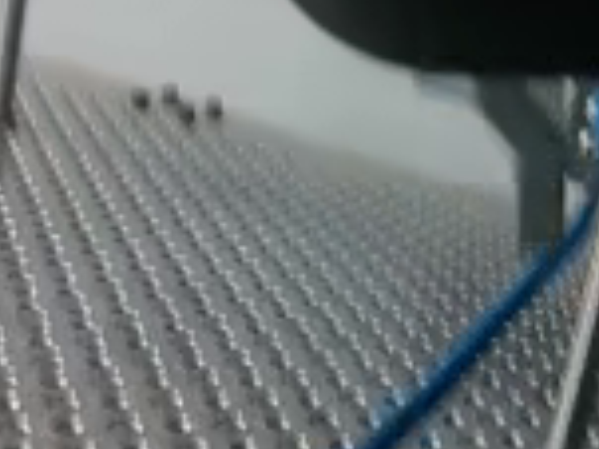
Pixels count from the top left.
Please report the distance between the lens and the point at x=113, y=311. Measure in m. -> 0.420 meters
Which one is closer to the lens, the thin metal post at pixel x=573, y=407 or the point at x=65, y=41, in this image? -> the thin metal post at pixel x=573, y=407
Distance of the point at x=351, y=447 from the lens? Measure in m. -> 0.350 meters
If I'm looking through this camera, how far away is the point at x=37, y=415? Measure in m. -> 0.340 meters
